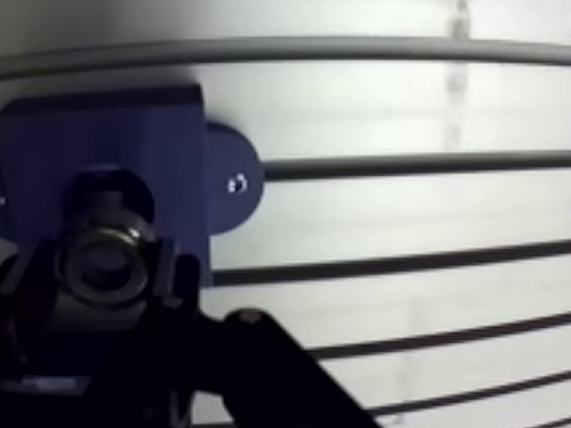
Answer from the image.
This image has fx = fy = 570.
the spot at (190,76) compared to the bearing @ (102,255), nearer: bearing @ (102,255)
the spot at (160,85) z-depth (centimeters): 21
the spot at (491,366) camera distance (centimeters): 31
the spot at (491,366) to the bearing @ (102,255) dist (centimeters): 24
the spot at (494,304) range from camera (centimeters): 29
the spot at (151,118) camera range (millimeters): 189
